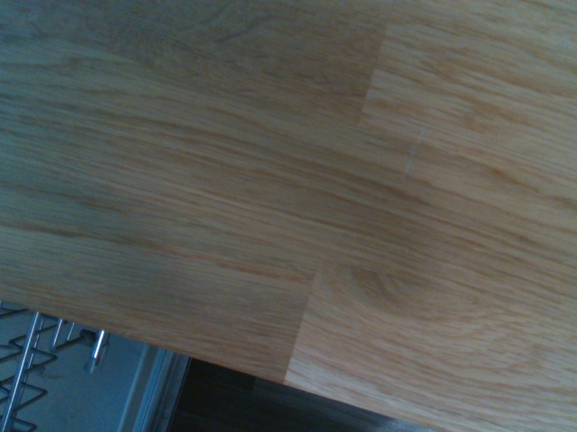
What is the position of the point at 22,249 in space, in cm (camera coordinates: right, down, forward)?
(-9.0, 1.3, 18.6)

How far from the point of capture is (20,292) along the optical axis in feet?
0.610

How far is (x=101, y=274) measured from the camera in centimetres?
18.7

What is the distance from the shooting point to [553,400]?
0.189m

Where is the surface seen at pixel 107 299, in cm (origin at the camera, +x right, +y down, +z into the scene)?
(-6.2, 3.0, 18.7)

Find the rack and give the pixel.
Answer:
(36, 369)

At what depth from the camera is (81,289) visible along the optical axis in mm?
187

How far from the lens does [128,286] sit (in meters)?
0.187

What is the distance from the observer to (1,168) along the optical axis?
0.185 meters

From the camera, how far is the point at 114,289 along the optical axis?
0.187m

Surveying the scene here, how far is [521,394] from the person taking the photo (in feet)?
0.622
